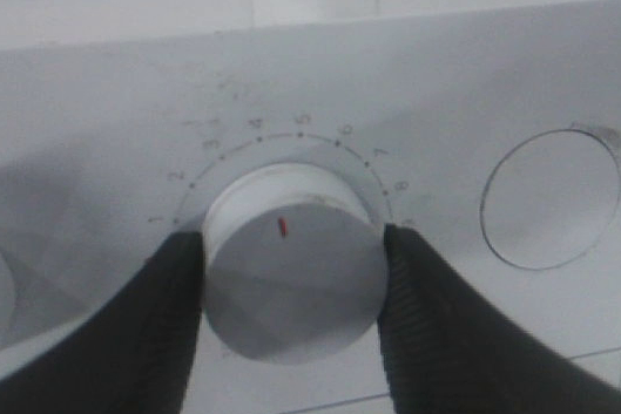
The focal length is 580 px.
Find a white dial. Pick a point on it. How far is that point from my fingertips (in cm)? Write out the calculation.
Where the fingertips would meet: at (289, 277), depth ≈ 12.0 cm
White dial: at (291, 271), depth ≈ 11.0 cm
Forward = object depth − fingertip depth = 11.0 − 12.0 = -1.0 cm
Right of the fingertips ≈ 0.0 cm
Down from the fingertips ≈ -0.4 cm
Total distance = √(forward² + right² + down²) = √((-1.0)² + 0.0² + (-0.4)²) = 1.1 cm
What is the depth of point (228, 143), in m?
0.119
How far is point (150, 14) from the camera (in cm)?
14.0
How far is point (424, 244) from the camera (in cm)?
11.0
